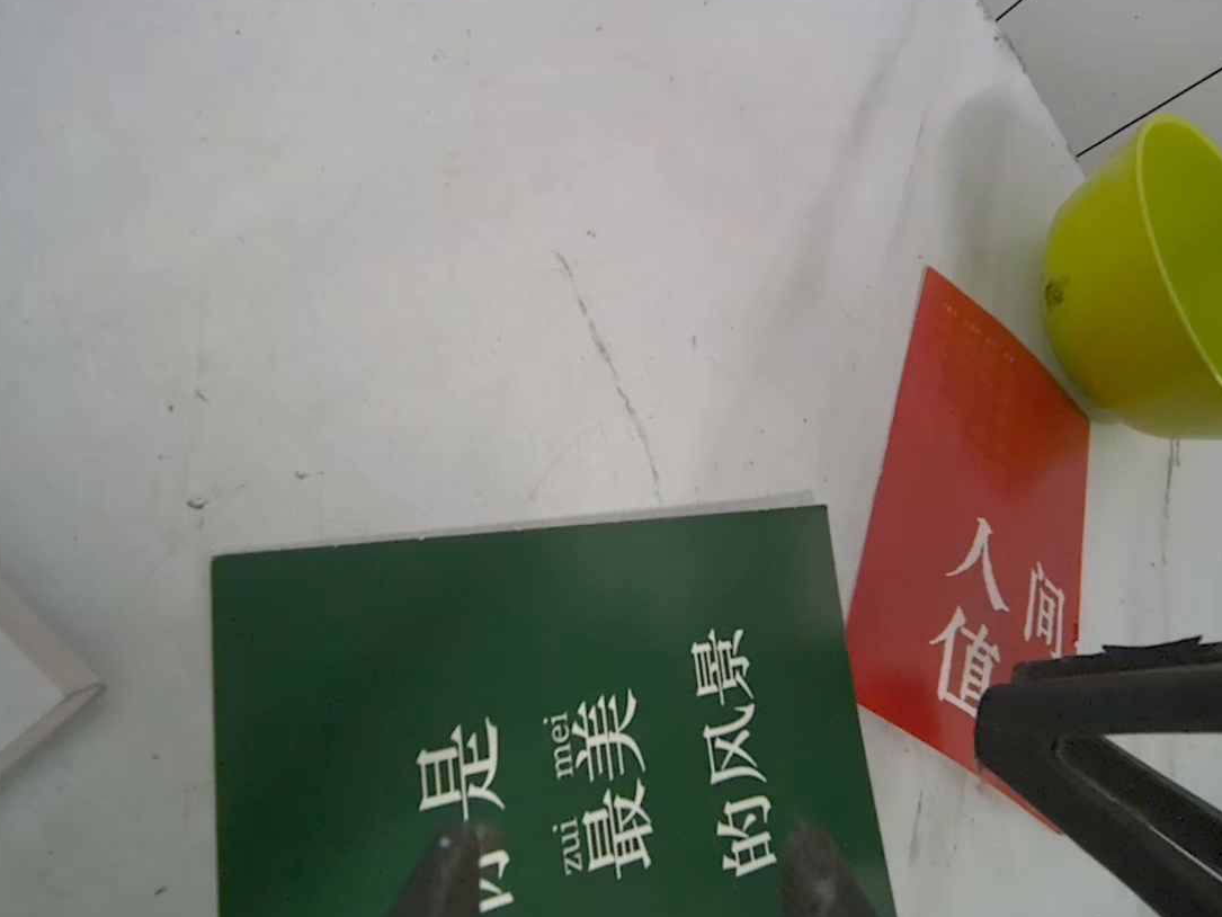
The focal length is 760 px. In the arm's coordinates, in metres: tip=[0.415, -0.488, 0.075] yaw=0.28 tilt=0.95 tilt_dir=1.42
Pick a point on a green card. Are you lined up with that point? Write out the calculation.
Green card: at (589, 686)
Where the gripper would land if lowered vertically: (466, 821)
Offset right in the image ≈ 0.025 m
Offset up in the image ≈ 0.022 m
Image right, in the arm's axes = (cos(yaw), sin(yaw)) = (cos(0.28), sin(0.28)) = (0.961, 0.276)
Image up, in the arm's axes = (-sin(yaw), cos(yaw)) = (-0.276, 0.961)
Move = offset right × image right + offset up × image up = 0.025 × (0.961, 0.276) + 0.022 × (-0.276, 0.961) = (0.018, 0.028) m
Goal = tip + move = (0.415, -0.488) + (0.018, 0.028) = (0.433, -0.460) m
Length of the move = √(0.018² + 0.028²) = 0.033 m
Lined up (within 0.02 m)? 0.033 ≥ 0.02, so no
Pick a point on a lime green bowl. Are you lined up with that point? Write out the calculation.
Lime green bowl: at (1175, 310)
Where the gripper would land if lowered vertically: (466, 821)
Offset right in the image ≈ 0.198 m
Offset up in the image ≈ 0.127 m
Image right, in the arm's axes = (cos(yaw), sin(yaw)) = (cos(0.28), sin(0.28)) = (0.961, 0.276)
Image up, in the arm's axes = (-sin(yaw), cos(yaw)) = (-0.276, 0.961)
Move = offset right × image right + offset up × image up = 0.198 × (0.961, 0.276) + 0.127 × (-0.276, 0.961) = (0.155, 0.177) m
Goal = tip + move = (0.415, -0.488) + (0.155, 0.177) = (0.570, -0.311) m
Length of the move = √(0.155² + 0.177²) = 0.235 m
Lined up (within 0.02 m)? 0.235 ≥ 0.02, so no
